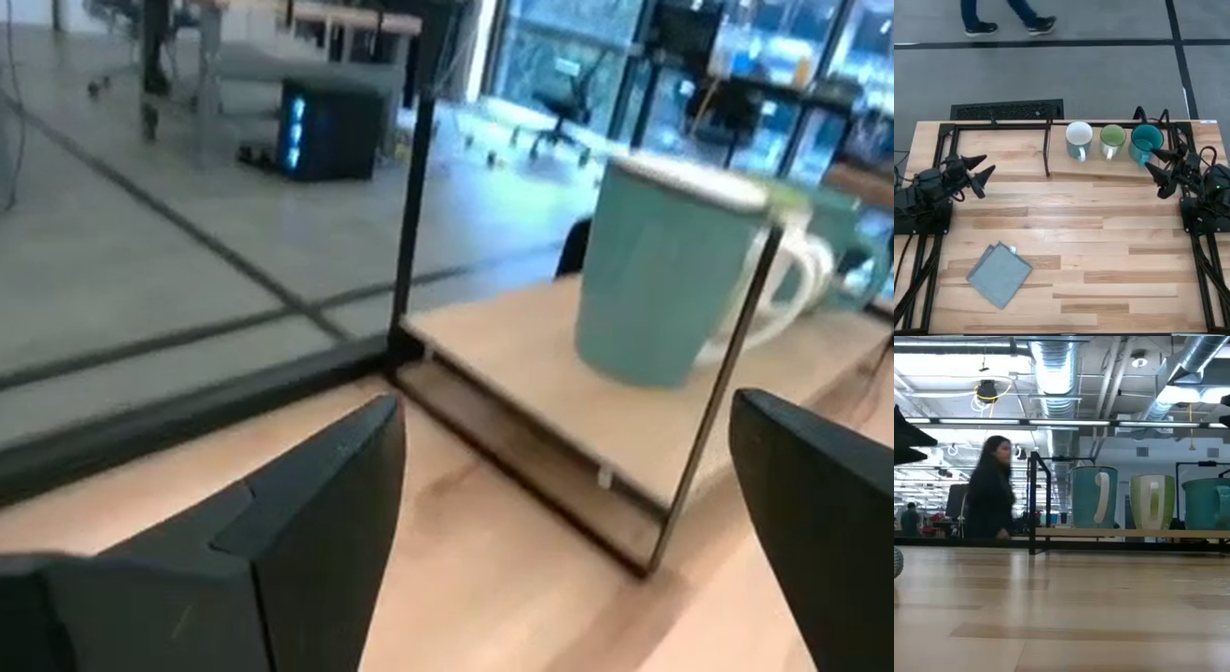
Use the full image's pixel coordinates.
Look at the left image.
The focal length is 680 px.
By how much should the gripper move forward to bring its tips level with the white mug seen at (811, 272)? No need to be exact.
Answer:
25 centimeters.
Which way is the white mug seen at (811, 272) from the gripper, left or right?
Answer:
Right.
